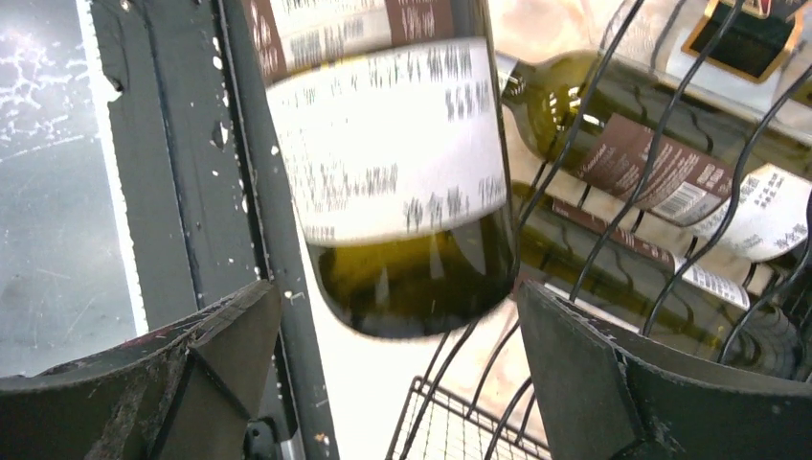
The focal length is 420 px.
Cutting the print down the middle and keeping only the right piece, would you still have most of the labelled bottle @ (688, 186)?
Yes
Which way in the image should the wine bottle @ (387, 117) be dragged so it ends up nearer the labelled bottle @ (688, 186), left or right?
Right
Assuming the labelled bottle @ (688, 186) and the wine bottle @ (387, 117) were identical in real size, which would cover fewer pixels, the wine bottle @ (387, 117) or the labelled bottle @ (688, 186)?
The labelled bottle
